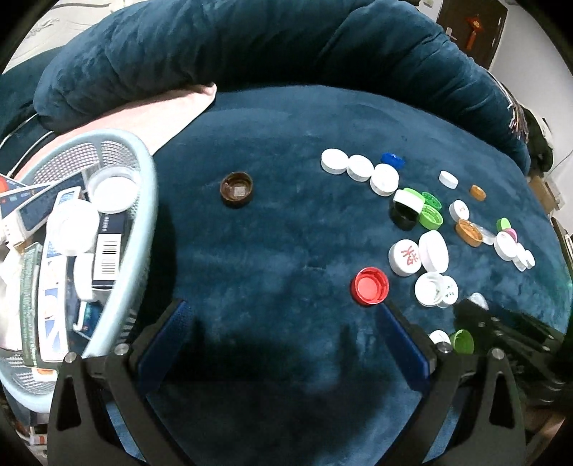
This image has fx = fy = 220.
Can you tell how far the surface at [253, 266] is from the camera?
6.8 in

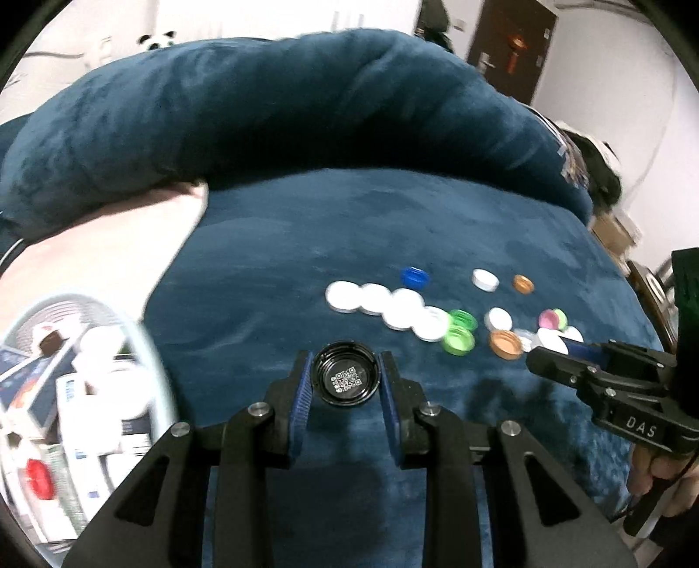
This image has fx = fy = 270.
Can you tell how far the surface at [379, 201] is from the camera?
17.3 in

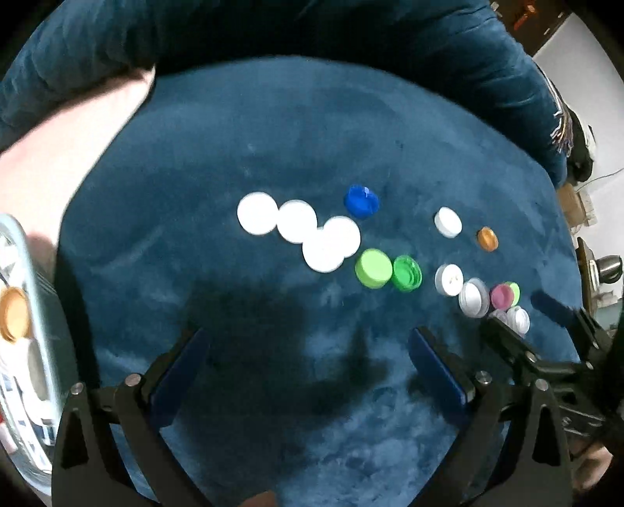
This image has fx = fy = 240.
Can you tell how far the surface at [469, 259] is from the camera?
9.0 in

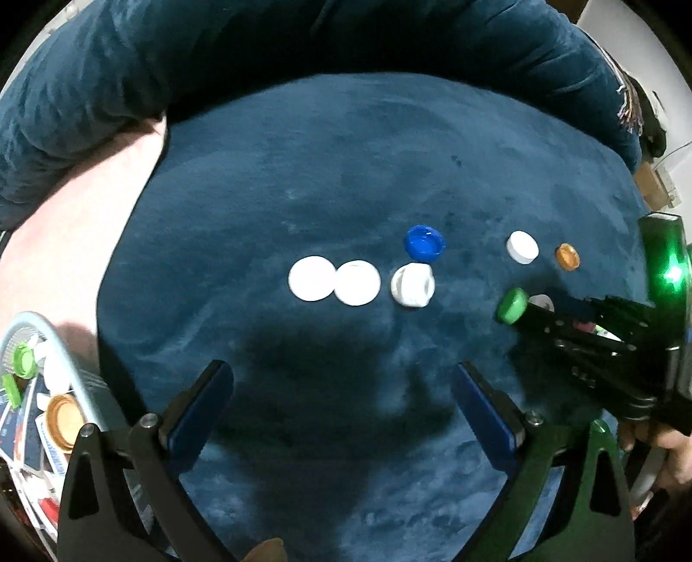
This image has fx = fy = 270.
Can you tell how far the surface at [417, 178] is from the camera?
9.7 in

